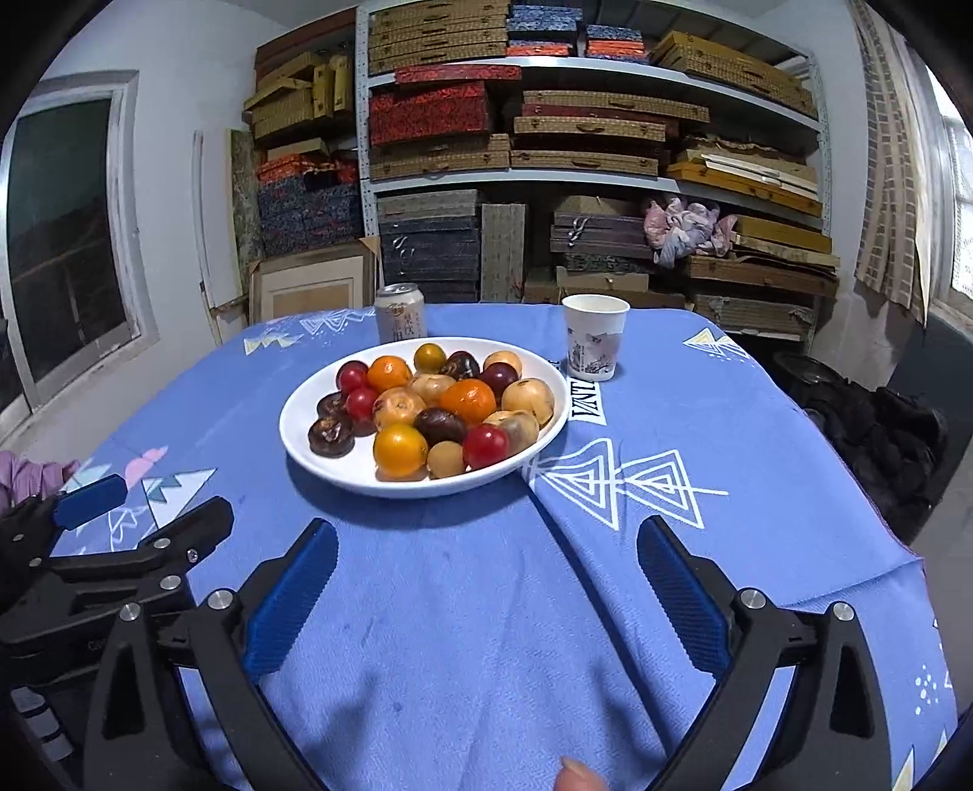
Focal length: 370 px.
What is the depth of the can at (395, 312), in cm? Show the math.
Actual span ~ 6.1 cm
Edges: (376, 315), (424, 308)
Span in the image = sqrt((424 - 376)**2 + (315 - 308)**2) = 49 px
Depth = focal length * actual span / span in the image = 370 * 6.1 / 49 = 46.1 cm
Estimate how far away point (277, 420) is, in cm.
35.5
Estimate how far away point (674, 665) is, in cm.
13.0
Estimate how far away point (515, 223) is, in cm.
125.7
